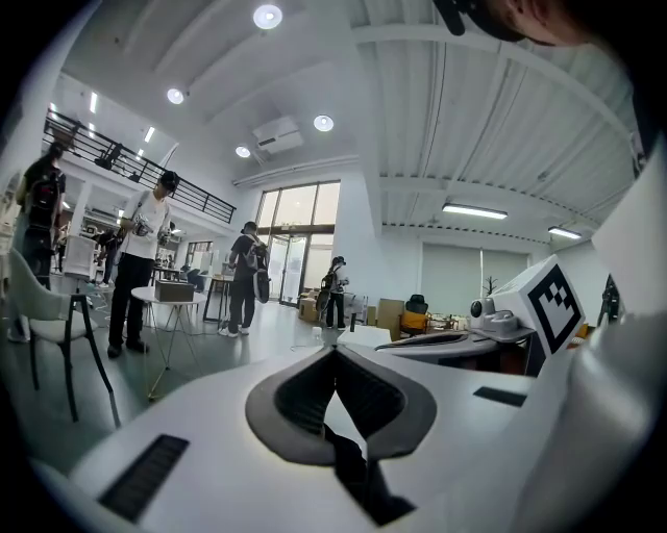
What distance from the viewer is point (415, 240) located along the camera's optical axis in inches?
140.59

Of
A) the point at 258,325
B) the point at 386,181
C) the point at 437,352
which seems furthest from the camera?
the point at 258,325

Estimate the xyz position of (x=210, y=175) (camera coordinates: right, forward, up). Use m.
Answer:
(-3.917, 3.898, 3.025)

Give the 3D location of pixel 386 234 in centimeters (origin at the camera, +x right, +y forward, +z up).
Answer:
(135.6, 374.9, 84.7)

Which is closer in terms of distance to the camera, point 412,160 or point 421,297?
point 412,160

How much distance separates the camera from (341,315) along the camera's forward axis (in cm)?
316.3

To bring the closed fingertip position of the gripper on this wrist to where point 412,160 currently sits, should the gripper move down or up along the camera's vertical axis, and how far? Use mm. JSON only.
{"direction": "up", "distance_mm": 1444}

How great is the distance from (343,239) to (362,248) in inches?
20.63

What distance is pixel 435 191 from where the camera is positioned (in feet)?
6.12

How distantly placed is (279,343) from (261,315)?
135.5 centimetres

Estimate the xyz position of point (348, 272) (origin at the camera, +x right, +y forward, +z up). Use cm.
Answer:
(41.7, 381.4, -8.5)

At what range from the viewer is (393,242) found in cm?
368.7

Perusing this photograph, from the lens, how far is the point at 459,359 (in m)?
0.09

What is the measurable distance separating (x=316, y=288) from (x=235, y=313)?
2422 millimetres

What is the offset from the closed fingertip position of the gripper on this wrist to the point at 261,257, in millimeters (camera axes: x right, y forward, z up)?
(-881, 1749, 192)

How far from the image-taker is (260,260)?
1.85 m

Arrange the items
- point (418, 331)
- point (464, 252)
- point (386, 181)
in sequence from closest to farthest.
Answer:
1. point (386, 181)
2. point (418, 331)
3. point (464, 252)

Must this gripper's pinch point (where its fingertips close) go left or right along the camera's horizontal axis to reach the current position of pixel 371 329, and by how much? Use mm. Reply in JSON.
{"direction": "right", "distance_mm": 388}

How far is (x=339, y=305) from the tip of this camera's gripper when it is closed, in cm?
320.1

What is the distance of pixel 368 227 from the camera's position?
151.81 inches

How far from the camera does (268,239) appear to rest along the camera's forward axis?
16.229 ft

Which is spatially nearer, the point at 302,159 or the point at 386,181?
the point at 386,181

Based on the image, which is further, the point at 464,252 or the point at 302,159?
the point at 302,159

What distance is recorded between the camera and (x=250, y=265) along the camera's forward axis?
5.948 feet

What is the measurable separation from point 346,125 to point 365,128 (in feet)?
9.91

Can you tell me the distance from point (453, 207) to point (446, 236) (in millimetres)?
1719

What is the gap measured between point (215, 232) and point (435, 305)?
23.328 ft
